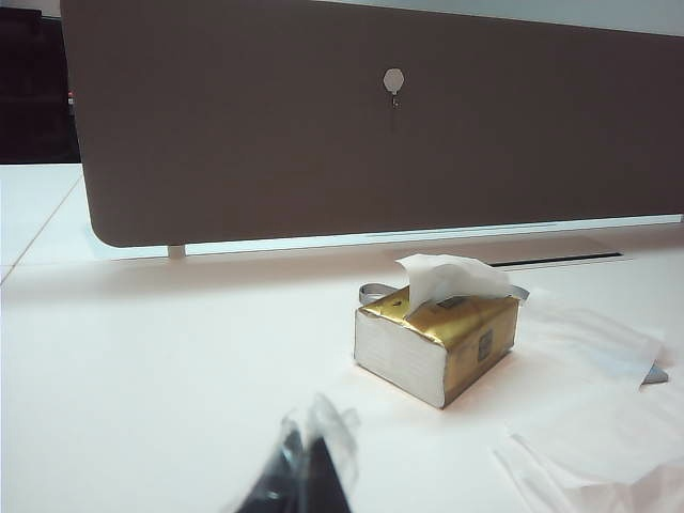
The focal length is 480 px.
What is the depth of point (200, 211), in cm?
67.3
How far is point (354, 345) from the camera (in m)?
0.454
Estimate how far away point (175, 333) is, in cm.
49.8
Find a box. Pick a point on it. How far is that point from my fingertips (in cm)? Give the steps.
Where the fingertips would meet: at (303, 452), depth ≈ 9.5 cm
Box: at (433, 353), depth ≈ 39.2 cm
Forward = object depth − fingertip depth = 39.2 − 9.5 = 29.7 cm
Right of the fingertips ≈ 7.6 cm
Down from the fingertips ≈ 3.9 cm
Distance = √(forward² + right² + down²) = √(29.7² + 7.6² + 3.9²) = 30.9 cm
